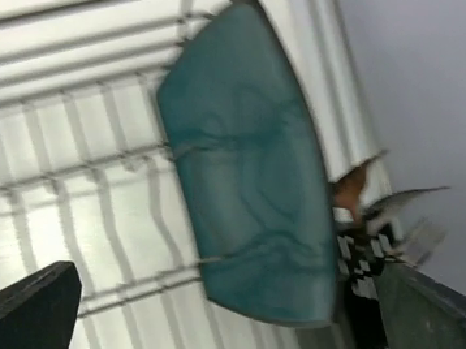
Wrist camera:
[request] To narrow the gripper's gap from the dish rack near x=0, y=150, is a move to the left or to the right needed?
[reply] Left.
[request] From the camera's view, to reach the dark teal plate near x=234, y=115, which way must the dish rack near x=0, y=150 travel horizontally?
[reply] Right.
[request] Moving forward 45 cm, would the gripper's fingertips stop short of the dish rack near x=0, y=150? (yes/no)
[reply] No.
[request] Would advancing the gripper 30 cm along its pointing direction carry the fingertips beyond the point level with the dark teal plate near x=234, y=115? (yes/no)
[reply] Yes.
